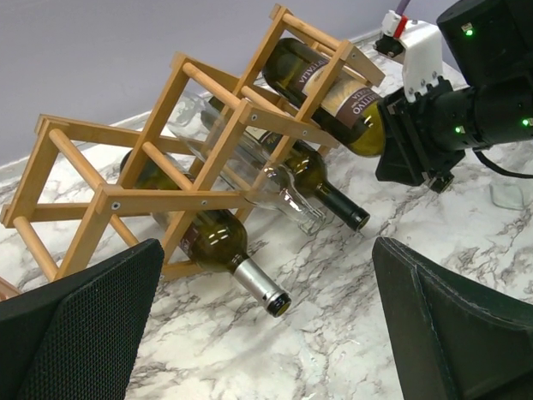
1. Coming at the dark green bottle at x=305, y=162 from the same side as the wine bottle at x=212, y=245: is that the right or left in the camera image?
left
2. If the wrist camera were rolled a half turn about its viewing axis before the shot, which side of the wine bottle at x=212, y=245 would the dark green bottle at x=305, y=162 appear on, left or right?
left
